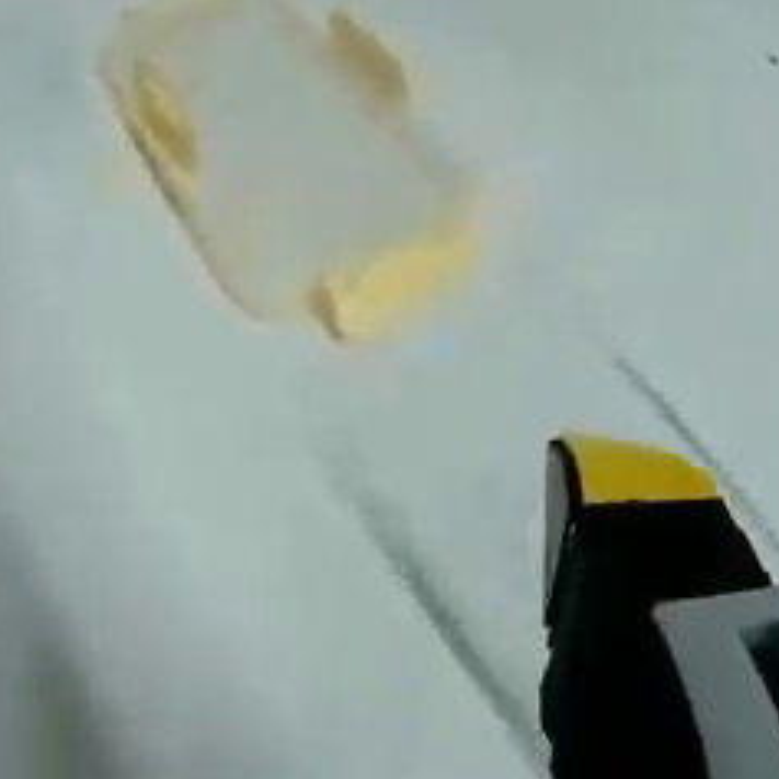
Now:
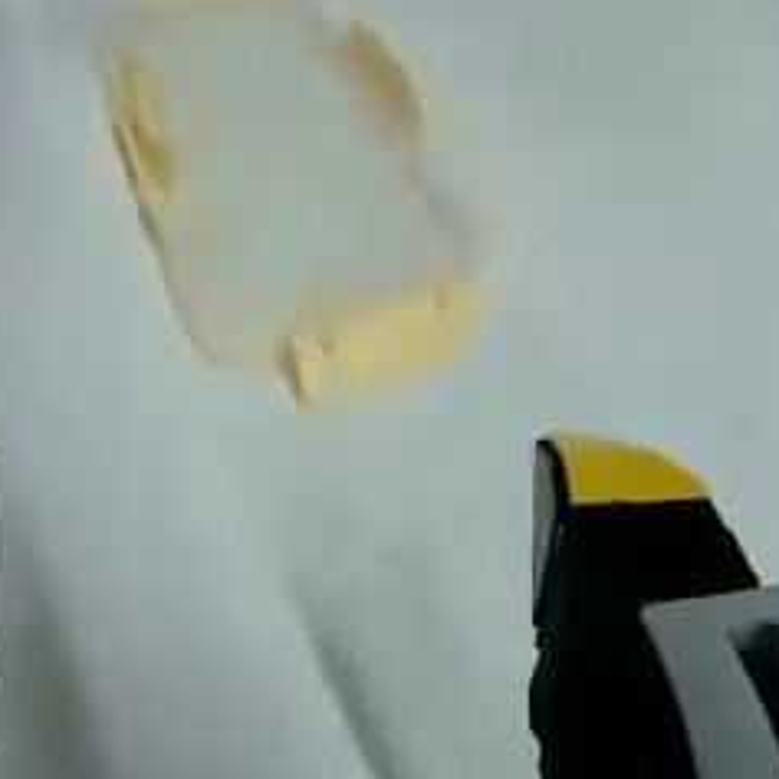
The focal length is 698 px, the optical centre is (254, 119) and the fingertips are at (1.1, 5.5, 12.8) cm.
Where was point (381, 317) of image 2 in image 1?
[394, 259]
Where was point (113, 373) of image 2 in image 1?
[160, 335]
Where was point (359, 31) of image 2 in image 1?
[342, 23]
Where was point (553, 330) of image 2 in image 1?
[551, 260]
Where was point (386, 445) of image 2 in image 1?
[418, 368]
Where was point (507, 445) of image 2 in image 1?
[530, 370]
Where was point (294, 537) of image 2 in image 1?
[346, 456]
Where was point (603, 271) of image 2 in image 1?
[587, 207]
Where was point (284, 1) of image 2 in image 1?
[263, 4]
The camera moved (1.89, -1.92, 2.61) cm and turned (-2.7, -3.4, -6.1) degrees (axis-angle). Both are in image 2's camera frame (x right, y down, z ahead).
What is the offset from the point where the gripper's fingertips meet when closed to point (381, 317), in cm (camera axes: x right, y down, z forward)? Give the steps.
Same point in image 1: (394, 259)
Lens distortion: small
With the camera's turn undone = (394, 259) rotated by (2.7, 3.4, 6.1) degrees = (422, 243)
Disparity in y = 243 − 317 = -74 px
Pixels from centre = 243 − 119 = 124 px
Depth = (focal length × move down − pixels from centre × move ahead) ÷ disparity = (698 × (-1.92) − 124 × 2.61) ÷ (-74) = (-1340.16 − 323.64) ÷ (-74) = -1663.8 ÷ (-74) = 22.5 cm
Right of the camera ≈ 4.2 cm
Down from the camera ≈ 6.6 cm
Offset = (right, down, depth) − fingertips = (4.2, 6.6, 22.5) − (1.1, 5.5, 12.8) = (3.1, 1.1, 9.7) cm
Between the fingers? no
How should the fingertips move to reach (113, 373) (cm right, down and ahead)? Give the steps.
Same point in image 1: (160, 335)
Lens distortion: too large to triangulate
Depth ≈ 19.6 cm
Right of the camera ≈ -4.2 cm
Down from the camera ≈ 7.6 cm
Offset = (right, down, depth) − fingertips = (-4.2, 7.6, 19.6) − (1.1, 5.5, 12.8) = (-5.3, 2.1, 6.8) cm
Between the fingers? no
